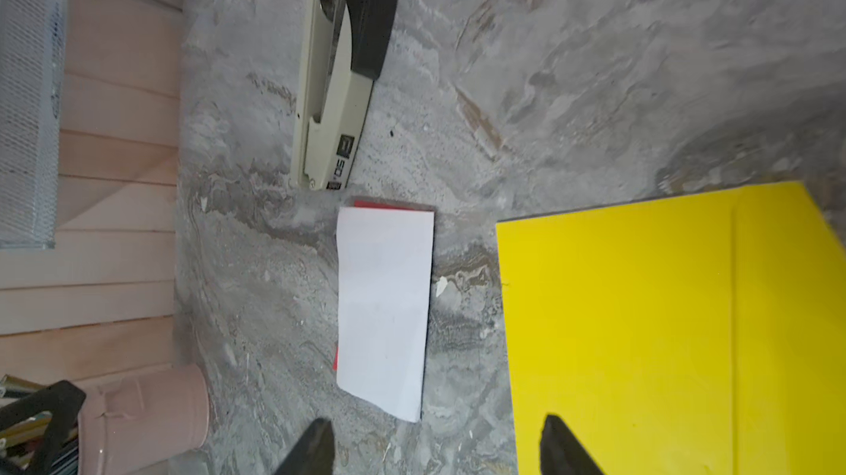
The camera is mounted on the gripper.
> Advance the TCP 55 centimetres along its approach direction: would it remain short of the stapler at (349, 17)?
no
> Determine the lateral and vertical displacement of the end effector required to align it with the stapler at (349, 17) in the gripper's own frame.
0.054 metres left; 0.076 metres up
